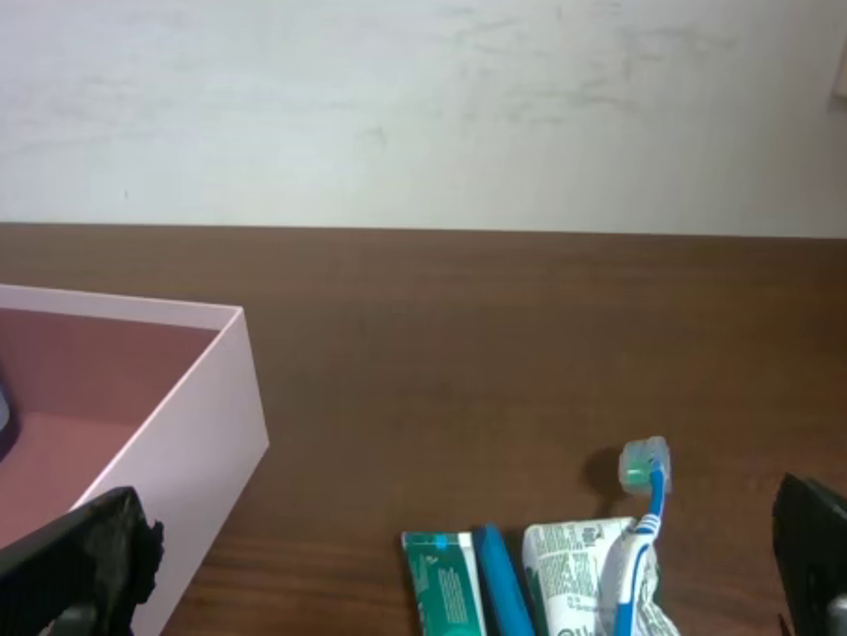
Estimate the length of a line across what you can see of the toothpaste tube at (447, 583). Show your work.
Real size ≈ 2.7 cm
Opposite edges: (414, 588), (477, 579)
Size in pixels = √((477 - 414)² + (588 - 579)²) = 64 px
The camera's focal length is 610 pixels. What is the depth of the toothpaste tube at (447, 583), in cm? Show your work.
Distance = focal length · real size / size in pixels = 610 · 2.7 / 64 = 25.7 cm
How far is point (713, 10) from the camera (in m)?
0.52
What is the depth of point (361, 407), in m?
0.38
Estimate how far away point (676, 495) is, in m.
0.32
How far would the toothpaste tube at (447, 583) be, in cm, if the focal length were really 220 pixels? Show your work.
Distance = focal length · real size / size in pixels = 220 · 2.7 / 64 = 9.3 cm
